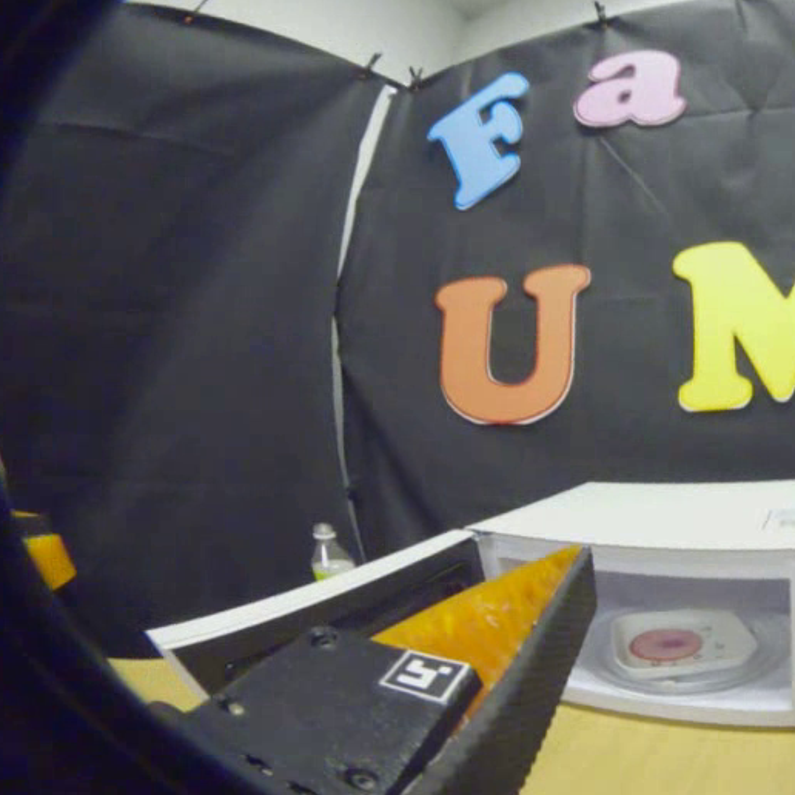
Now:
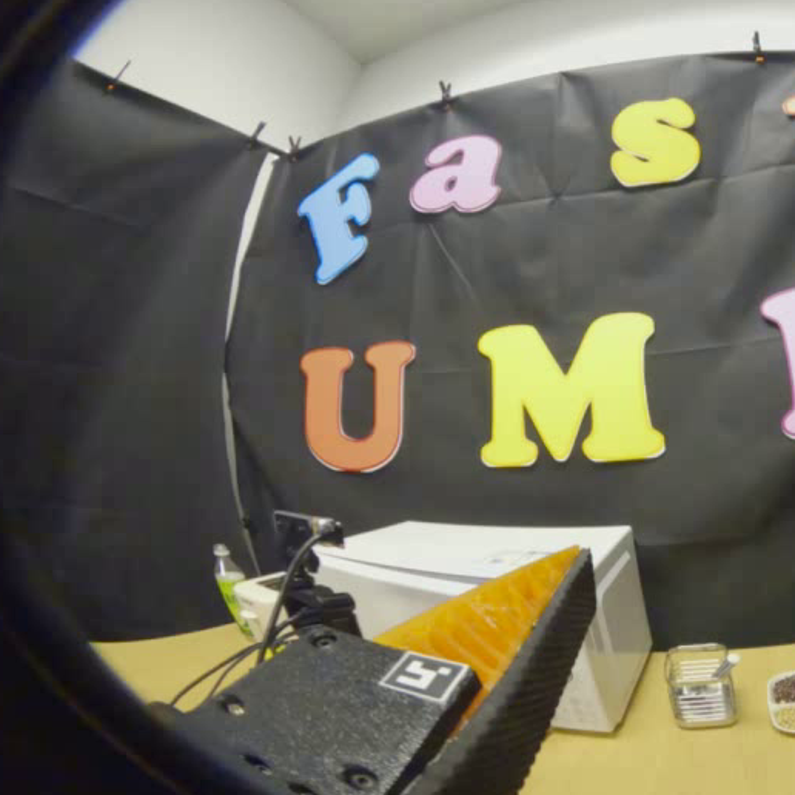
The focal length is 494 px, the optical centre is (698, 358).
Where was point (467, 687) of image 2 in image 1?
on the gripper
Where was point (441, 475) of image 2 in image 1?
[623, 424]
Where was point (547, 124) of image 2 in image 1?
[731, 39]
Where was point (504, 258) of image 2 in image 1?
[700, 171]
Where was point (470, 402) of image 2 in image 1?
[664, 334]
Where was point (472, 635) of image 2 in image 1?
on the gripper
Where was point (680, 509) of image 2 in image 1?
out of view
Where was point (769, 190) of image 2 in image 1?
out of view
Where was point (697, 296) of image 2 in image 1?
out of view
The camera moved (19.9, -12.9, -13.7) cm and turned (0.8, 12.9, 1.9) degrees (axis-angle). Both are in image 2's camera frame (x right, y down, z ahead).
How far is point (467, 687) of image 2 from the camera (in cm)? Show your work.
Match in image 1: it moves with the camera, so can't triangulate
Depth ≈ 6.2 cm
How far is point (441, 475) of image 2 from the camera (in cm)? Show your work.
Match in image 1: (623, 424)
Lens distortion: too large to triangulate
Depth ≈ 84.2 cm
